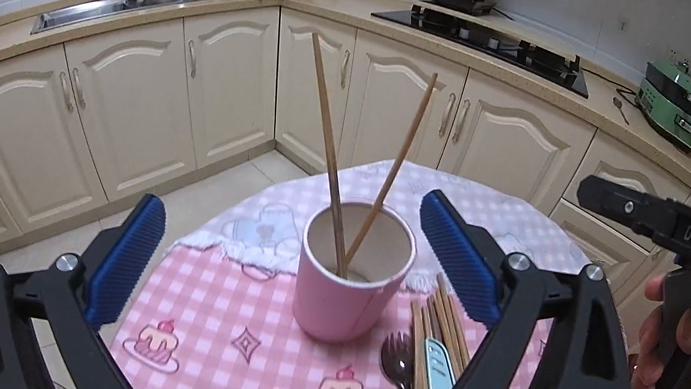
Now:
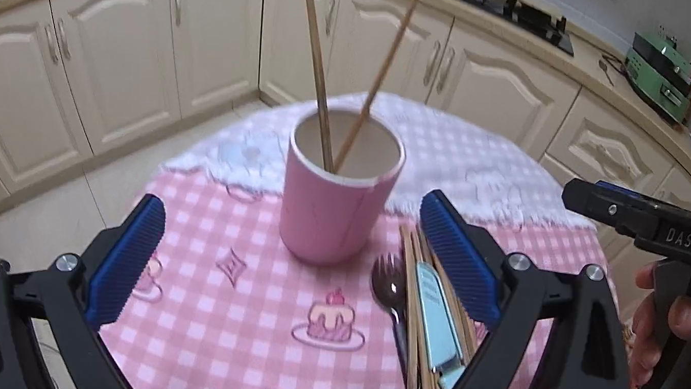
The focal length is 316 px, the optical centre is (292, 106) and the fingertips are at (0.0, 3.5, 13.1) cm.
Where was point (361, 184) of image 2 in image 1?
[371, 286]
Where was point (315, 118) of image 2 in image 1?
[328, 212]
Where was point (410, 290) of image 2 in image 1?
[417, 365]
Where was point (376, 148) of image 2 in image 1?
[388, 239]
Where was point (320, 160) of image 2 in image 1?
[333, 253]
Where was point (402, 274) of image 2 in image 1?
[411, 350]
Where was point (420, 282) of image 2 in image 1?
[428, 356]
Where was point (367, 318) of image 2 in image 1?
out of view
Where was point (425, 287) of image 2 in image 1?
[433, 360]
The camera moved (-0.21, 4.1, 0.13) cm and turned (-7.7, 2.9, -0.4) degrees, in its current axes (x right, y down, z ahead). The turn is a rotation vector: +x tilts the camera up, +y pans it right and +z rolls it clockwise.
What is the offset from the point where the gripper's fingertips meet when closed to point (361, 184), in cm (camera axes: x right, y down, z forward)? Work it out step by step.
Same point in image 1: (371, 286)
Lens distortion: too large to triangulate
Depth: about 18.0 cm
Right of the camera: about 4.1 cm
Down from the camera: about 4.6 cm
Offset = (right, down, depth) - fingertips = (4.1, 4.6, 18.0) - (0.0, 3.5, 13.1) = (4.1, 1.1, 4.9) cm
Would closing now pinch that exact spot? no
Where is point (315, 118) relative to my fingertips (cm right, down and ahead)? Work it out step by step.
Same point in image 1: (328, 212)
Lens distortion: too large to triangulate
Depth: about 23.4 cm
Right of the camera = (x - centre x) * depth / focal length = (315 - 292) * 23.4 / 316 = 1.7 cm
Down from the camera = (y - centre y) * depth / focal length = (118 - 106) * 23.4 / 316 = 0.9 cm
Offset = (right, down, depth) - fingertips = (1.7, 0.9, 23.4) - (0.0, 3.5, 13.1) = (1.7, -2.6, 10.3) cm
Would closing now pinch that exact spot? no
